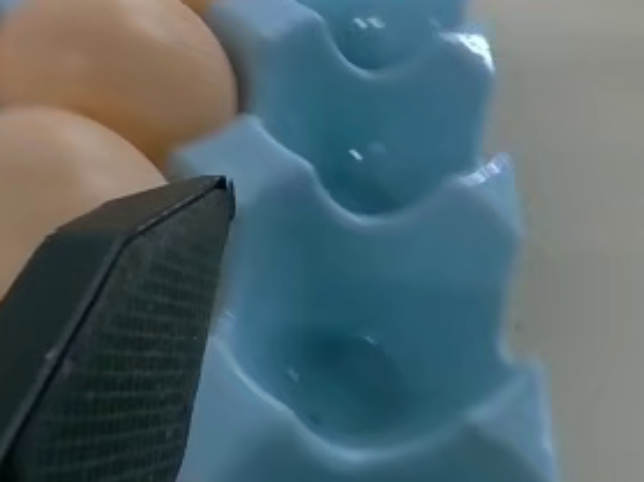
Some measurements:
Pixel x=208, y=123 or pixel x=162, y=238, farther from camera? -> pixel x=208, y=123
what is the distance from camera to pixel x=437, y=63 minus the distance to pixel x=33, y=146
Answer in cm. -> 5.2 centimetres
I want to know how far pixel x=437, y=63 is from pixel x=33, y=146. Answer in cm. -> 8.3 centimetres
Distance of pixel x=56, y=374 from the lens? Answer in cm. -> 6.7 centimetres
What's the range from the camera to pixel x=102, y=372? Answer in cm. -> 7.3 centimetres
the camera and pixel x=15, y=294 less than 4 centimetres apart? -> no
Can you estimate how far pixel x=56, y=374 is from pixel x=102, y=372? Answer in cm. -> 0.6 centimetres
